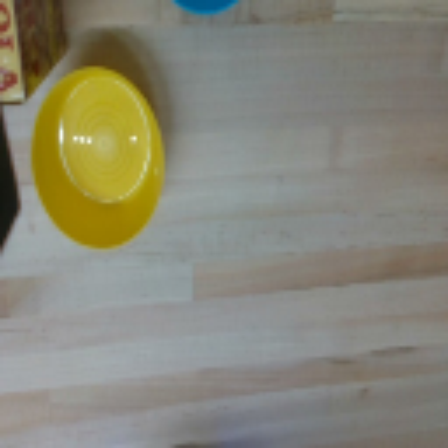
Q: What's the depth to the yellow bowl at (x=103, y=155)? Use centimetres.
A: 42.0 centimetres.
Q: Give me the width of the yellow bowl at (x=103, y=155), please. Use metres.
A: 0.114 metres.
